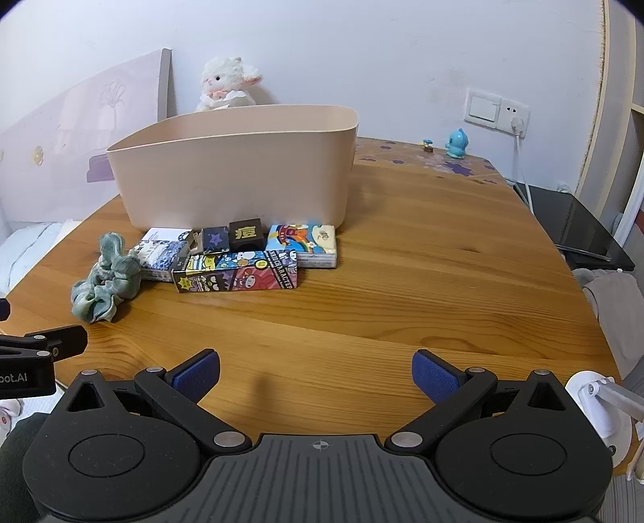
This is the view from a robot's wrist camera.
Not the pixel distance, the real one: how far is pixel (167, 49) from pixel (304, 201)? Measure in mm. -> 740 mm.
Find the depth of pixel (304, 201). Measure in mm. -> 282 mm.
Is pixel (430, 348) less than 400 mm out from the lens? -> Yes.
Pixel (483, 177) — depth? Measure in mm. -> 509 mm.
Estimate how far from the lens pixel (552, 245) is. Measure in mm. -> 329 mm.
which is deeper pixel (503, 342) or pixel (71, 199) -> Pixel (71, 199).
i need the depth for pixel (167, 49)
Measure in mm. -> 556 mm.
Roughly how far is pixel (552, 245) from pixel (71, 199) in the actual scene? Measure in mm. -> 1398 mm.
